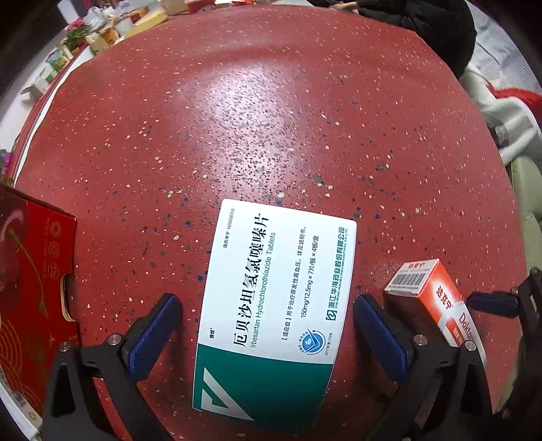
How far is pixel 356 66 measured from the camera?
0.467 feet

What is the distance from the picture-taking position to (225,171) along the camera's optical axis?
123 millimetres

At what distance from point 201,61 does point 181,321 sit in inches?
9.20

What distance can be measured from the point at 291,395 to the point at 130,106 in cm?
27.2

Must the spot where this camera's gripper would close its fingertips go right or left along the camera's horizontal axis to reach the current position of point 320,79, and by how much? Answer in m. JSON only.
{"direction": "right", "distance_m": 0.043}

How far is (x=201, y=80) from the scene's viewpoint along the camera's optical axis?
146 millimetres

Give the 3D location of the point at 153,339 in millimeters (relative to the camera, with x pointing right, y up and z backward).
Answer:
(-51, -48, -71)

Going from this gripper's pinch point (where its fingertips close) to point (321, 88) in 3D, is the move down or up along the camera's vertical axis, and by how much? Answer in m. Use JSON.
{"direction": "up", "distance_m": 0.148}

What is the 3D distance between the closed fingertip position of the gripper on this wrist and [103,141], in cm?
20.1

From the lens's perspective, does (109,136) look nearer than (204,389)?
No

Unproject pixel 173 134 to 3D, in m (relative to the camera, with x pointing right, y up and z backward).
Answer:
(-0.071, 0.071, -0.131)

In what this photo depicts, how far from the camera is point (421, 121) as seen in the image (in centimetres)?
12.7

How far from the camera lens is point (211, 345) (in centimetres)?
9.9

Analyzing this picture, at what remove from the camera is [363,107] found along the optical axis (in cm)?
13.0

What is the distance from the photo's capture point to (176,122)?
0.440 ft

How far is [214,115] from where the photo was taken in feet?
0.44

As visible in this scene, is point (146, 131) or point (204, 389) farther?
point (146, 131)

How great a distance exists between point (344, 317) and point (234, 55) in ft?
0.80

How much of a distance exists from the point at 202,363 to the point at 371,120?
0.20 m

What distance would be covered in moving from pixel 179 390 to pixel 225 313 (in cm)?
6.7

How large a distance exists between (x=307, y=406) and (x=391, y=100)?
9.28 inches

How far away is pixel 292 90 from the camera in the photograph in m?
0.14

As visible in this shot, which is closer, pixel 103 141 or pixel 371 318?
pixel 371 318

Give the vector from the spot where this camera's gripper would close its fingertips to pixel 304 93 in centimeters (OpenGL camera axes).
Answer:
(2.7, 14.0, -0.5)

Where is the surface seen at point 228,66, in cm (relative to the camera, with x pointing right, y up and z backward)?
(-3.9, 15.2, -14.9)
